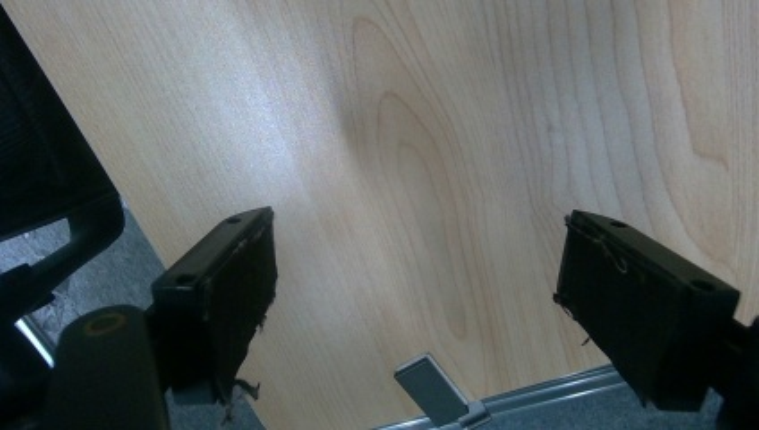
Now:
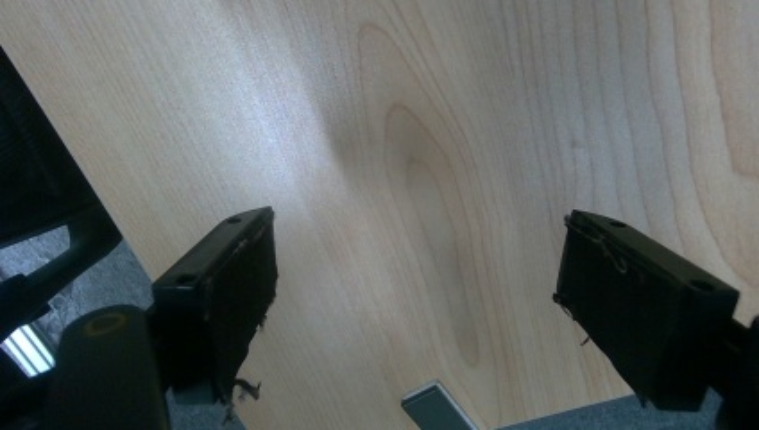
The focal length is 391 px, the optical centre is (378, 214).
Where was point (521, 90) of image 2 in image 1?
[501, 79]
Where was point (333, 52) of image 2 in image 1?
[330, 44]
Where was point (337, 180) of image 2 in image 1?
[333, 162]
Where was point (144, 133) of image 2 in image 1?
[154, 119]
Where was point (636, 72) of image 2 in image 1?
[605, 62]
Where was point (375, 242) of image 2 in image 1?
[368, 221]
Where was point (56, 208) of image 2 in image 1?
[61, 199]
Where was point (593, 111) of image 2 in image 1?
[567, 99]
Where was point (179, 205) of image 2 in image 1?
[187, 187]
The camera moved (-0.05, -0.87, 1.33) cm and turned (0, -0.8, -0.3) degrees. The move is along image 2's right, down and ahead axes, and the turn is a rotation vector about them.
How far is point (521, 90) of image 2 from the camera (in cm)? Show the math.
In image 1: (501, 79)
Lens distortion: small
With the camera's turn undone = (501, 79) rotated by (0, 0.8, 0.3) degrees = (508, 79)
Shift in x = 508 - 521 = -13 px
Pixels from centre = 508 - 378 = 130 px
Depth = (focal length * move right - pixels from centre * move ahead) / shift = (391 * (-0.05) - 130 * 1.33) / (-13) = (-19.55 - 172.9) / (-13) = -192.45 / (-13) = 14.8 cm
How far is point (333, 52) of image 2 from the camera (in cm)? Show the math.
In image 1: (330, 44)
Lens distortion: small
With the camera's turn undone = (330, 44) rotated by (0, 0.8, 0.3) degrees = (336, 44)
Shift in y = 44 - 52 = -8 px, too small to triangulate
Depth by eye ~ 13.9 cm
